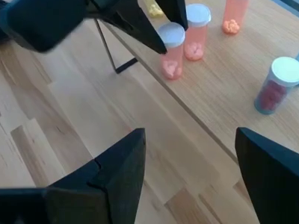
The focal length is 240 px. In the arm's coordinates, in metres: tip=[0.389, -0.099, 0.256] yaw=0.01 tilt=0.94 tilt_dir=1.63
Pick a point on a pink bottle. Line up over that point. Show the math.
Pink bottle: at (171, 62)
Where the gripper would land: (191, 213)
Offset right in the picture ≈ -0.017 m
Offset up in the picture ≈ 0.119 m
Picture right, in the arm's axes = (cos(yaw), sin(yaw)) = (cos(0.01), sin(0.01)) = (1.000, 0.010)
Picture up, in the arm's axes = (-sin(yaw), cos(yaw)) = (-0.010, 1.000)
Move = offset right × picture right + offset up × picture up = -0.017 × (1.000, 0.010) + 0.119 × (-0.010, 1.000) = (-0.018, 0.119) m
Goal = tip + move = (0.389, -0.099) + (-0.018, 0.119) = (0.371, 0.020) m
Length of the move = √((-0.018)² + 0.119²) = 0.120 m
Lined up already (within 0.02 m)? 0.120 ≥ 0.02, so no
